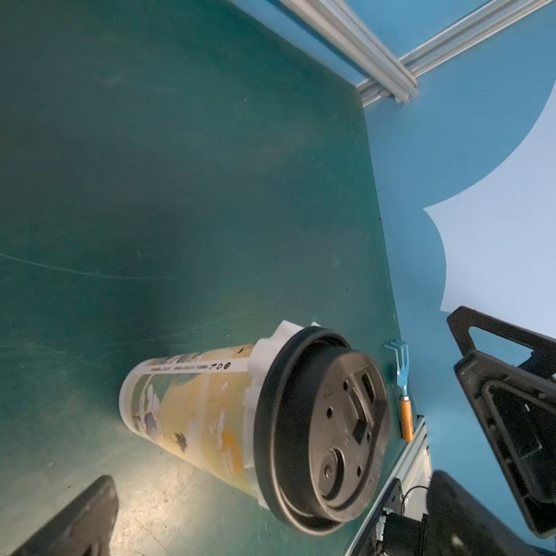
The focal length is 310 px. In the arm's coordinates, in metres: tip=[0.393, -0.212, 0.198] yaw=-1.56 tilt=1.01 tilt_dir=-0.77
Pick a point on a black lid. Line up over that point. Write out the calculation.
Black lid: at (323, 410)
Where the gripper would land: (76, 404)
Gap right in the image ≈ 0.040 m
Gap up in the image ≈ 0.010 m
Image right, in the arm's axes = (cos(yaw), sin(yaw)) = (cos(-1.56), sin(-1.56)) = (0.011, -1.000)
Image up, in the arm's axes = (-sin(yaw), cos(yaw)) = (1.000, 0.011)
Move = gap right × image right + gap up × image up = 0.040 × (0.011, -1.000) + 0.010 × (1.000, 0.011) = (0.010, -0.040) m
New position = tip + move = (0.393, -0.212) + (0.010, -0.040) = (0.403, -0.252) m
Distance to move = √(0.010² + (-0.040)²) = 0.041 m
Lined up already (within 0.02 m)? 0.041 ≥ 0.02, so no
